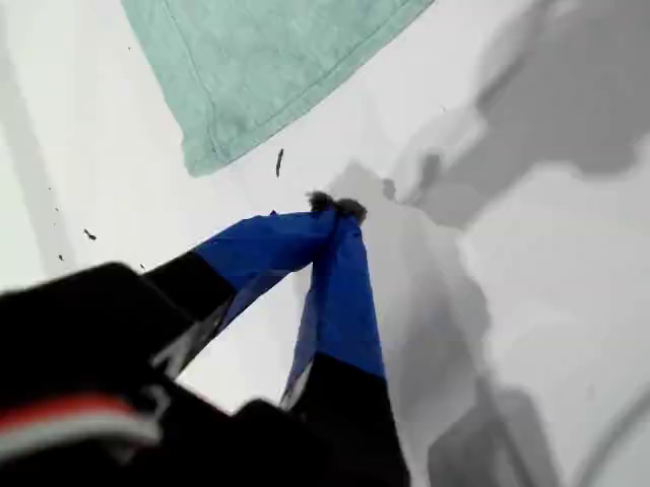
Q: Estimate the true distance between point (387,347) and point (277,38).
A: 0.126m
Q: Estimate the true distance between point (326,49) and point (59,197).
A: 0.198m
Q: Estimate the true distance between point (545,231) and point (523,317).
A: 0.029m
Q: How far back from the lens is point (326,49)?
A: 0.182m
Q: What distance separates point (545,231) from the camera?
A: 0.152m
